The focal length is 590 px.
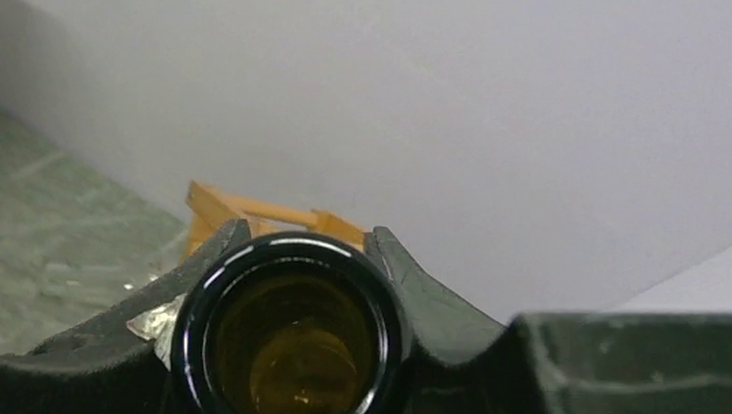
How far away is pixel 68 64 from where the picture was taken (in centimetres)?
52.1

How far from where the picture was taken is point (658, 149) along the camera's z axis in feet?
1.60

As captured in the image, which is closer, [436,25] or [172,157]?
[436,25]

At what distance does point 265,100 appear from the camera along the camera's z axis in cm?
51.7

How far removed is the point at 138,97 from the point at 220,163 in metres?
0.10

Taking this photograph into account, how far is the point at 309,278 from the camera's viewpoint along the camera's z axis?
0.09 meters

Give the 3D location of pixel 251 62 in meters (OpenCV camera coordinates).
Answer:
(-0.097, -0.123, 0.493)

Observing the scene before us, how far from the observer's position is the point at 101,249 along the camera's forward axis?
1.800 feet

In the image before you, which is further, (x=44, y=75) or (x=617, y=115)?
(x=44, y=75)

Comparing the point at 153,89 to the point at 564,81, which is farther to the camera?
the point at 153,89

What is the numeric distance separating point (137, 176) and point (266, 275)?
1.830 feet

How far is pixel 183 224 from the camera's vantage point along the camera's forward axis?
2.034 ft

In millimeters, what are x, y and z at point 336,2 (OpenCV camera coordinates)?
(-23, -158, 447)

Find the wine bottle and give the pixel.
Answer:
(290,355)

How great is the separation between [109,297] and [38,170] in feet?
0.48

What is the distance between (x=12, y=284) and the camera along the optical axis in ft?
1.59

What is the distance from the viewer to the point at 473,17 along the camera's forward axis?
43.9 cm

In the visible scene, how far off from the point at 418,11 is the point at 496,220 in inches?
8.63
